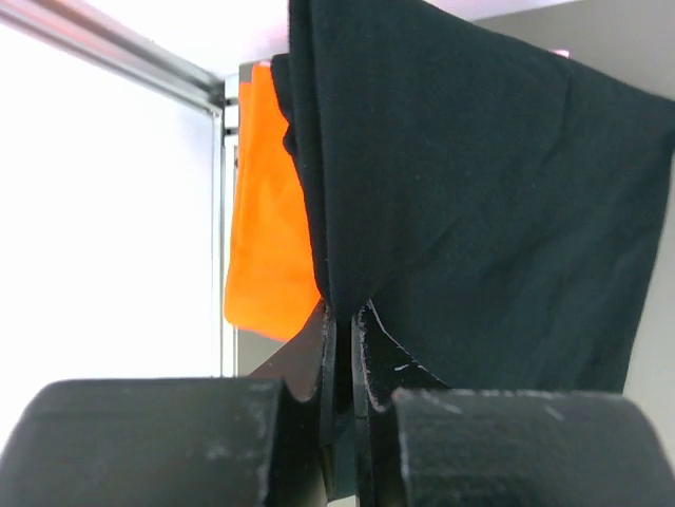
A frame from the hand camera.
the orange t-shirt camera range (cm)	31
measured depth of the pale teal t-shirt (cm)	Can't see any pale teal t-shirt
the black t-shirt at <474, 211> depth (from camera) (cm)	23
